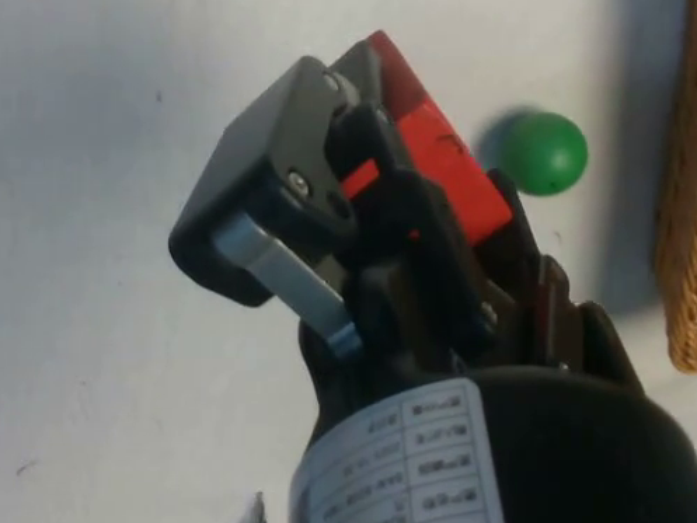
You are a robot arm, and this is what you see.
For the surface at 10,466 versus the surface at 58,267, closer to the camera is the surface at 58,267.
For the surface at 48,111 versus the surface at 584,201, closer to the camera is the surface at 48,111.
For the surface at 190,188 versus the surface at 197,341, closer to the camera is the surface at 190,188.
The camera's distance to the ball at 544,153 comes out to 430 mm.
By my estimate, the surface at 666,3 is 430 mm from the camera.
